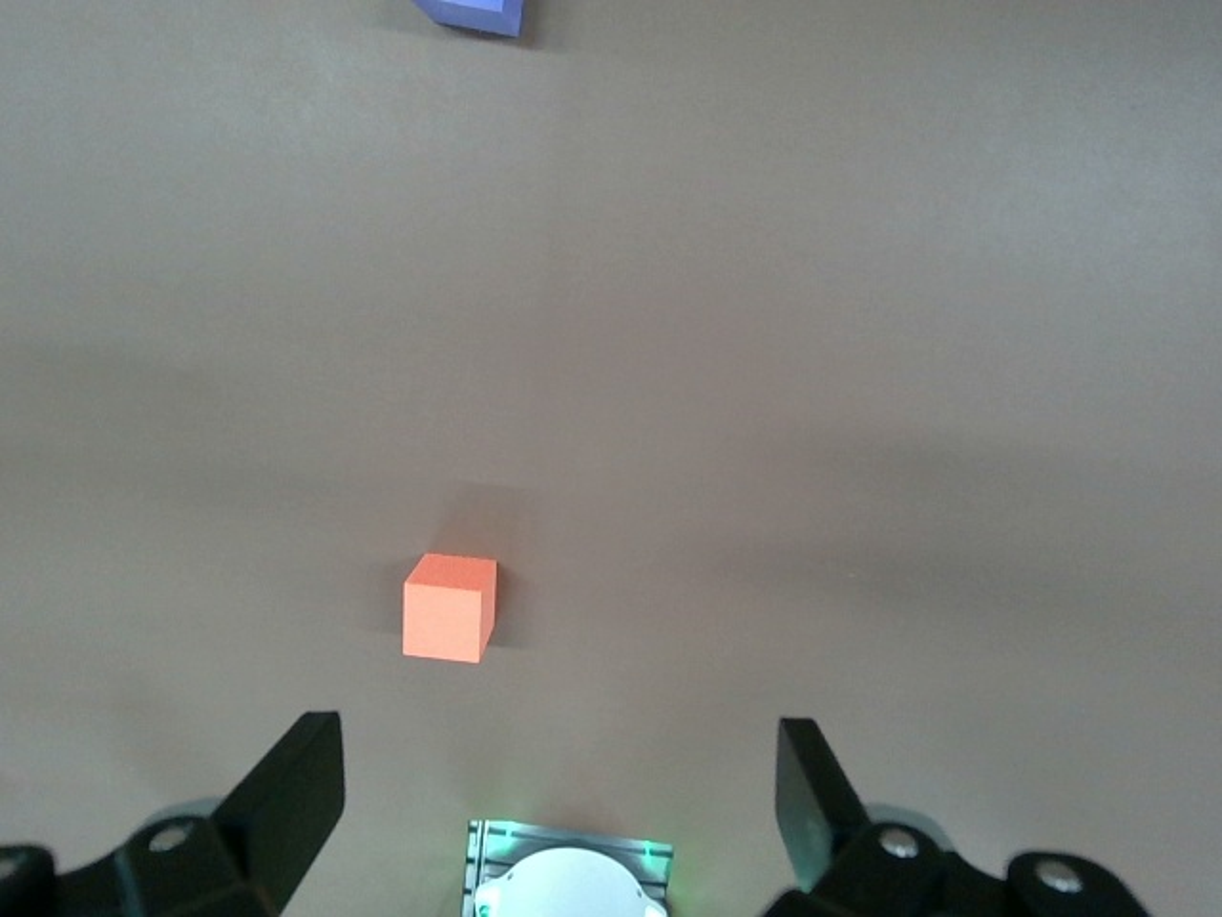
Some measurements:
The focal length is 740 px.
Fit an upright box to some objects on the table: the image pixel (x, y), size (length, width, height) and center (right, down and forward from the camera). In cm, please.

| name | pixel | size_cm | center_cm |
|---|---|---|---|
| orange cube | [447, 600] | [6.8, 6.7, 5.8] | [-12.5, 11.5, 59.6] |

